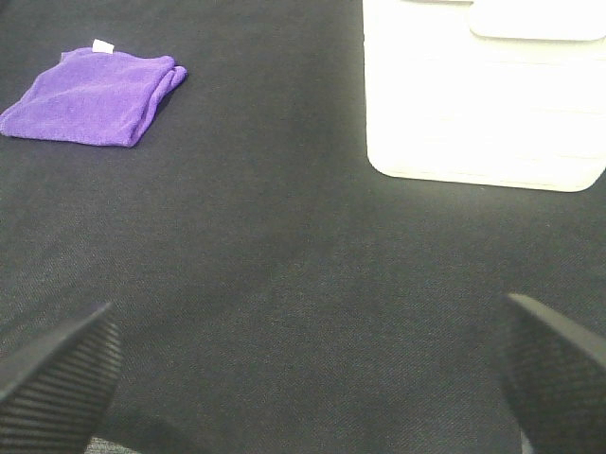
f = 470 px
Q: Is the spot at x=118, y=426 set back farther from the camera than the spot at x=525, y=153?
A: No
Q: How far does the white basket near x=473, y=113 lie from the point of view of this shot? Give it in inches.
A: Approximately 14.9 inches
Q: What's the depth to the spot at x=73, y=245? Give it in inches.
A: Approximately 17.4 inches
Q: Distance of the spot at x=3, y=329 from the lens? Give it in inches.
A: Approximately 15.4 inches
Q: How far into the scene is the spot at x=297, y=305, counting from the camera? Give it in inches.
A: Approximately 15.5 inches
